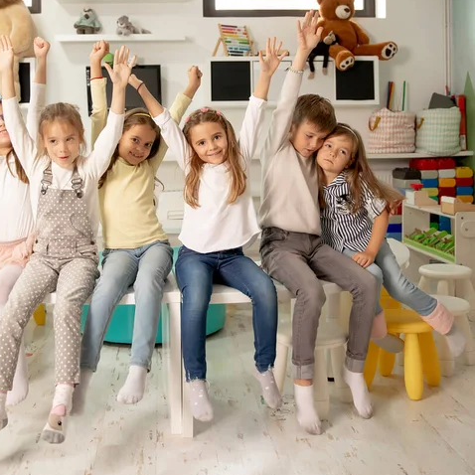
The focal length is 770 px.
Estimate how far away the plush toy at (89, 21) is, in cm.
453.9
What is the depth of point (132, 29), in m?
4.551
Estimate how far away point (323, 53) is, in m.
4.602
